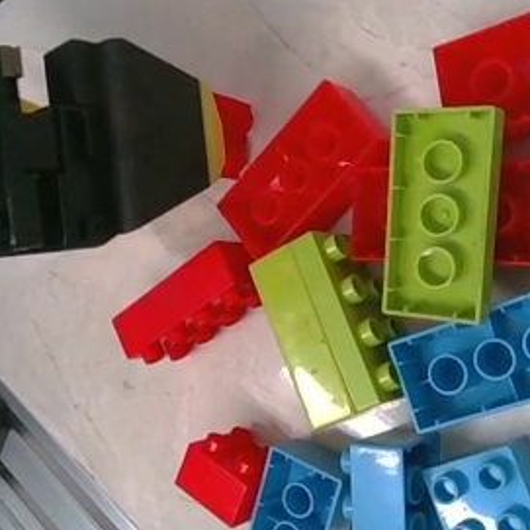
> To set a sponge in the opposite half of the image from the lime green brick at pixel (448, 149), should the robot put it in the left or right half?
left
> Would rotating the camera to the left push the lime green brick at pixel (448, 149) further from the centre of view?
yes
